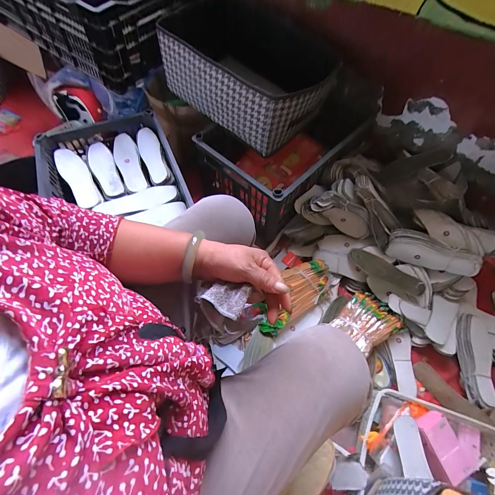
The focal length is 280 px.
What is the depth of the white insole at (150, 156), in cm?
85.5
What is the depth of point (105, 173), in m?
0.819
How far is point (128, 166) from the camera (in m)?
0.830
